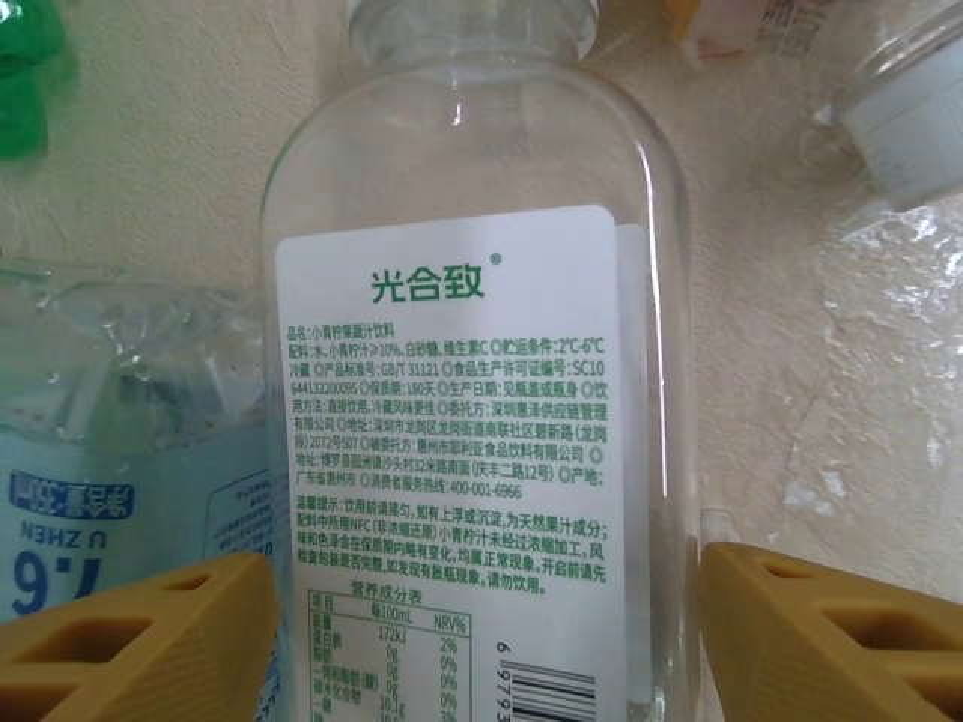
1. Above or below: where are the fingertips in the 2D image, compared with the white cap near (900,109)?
below
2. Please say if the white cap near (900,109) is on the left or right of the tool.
right
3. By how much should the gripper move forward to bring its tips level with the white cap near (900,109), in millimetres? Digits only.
13
